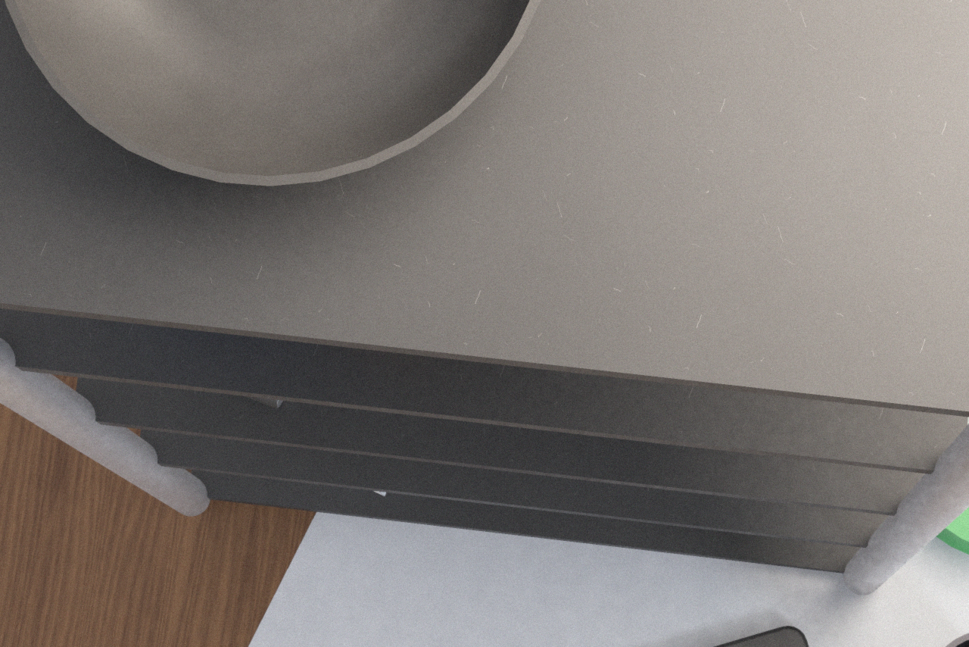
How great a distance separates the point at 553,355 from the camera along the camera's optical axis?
86.3 cm

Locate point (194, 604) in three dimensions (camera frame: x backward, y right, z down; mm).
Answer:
(-1480, -152, 147)

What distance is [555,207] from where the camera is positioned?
2.857 ft

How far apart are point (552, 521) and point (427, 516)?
2.56 inches

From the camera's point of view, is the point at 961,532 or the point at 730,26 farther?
the point at 961,532

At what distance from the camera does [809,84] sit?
0.87 m

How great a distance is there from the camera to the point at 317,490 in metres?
1.48

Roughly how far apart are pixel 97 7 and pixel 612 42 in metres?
0.16

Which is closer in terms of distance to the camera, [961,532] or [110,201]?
[110,201]

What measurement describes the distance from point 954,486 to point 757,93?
178 millimetres

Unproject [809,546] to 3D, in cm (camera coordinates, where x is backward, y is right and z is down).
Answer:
(-145.6, 16.7, 11.5)

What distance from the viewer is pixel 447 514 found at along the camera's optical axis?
4.819 feet

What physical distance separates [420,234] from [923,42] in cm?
16.6

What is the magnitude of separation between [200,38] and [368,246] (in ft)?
0.28

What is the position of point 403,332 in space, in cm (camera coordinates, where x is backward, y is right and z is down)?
(-86.7, -2.5, 0.3)

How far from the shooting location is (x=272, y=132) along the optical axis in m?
0.86

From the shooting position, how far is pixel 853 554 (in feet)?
4.77

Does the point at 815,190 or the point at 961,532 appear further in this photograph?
the point at 961,532

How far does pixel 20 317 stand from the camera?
1.03 m

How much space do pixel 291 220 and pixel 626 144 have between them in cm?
10.6

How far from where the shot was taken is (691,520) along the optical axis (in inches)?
51.54
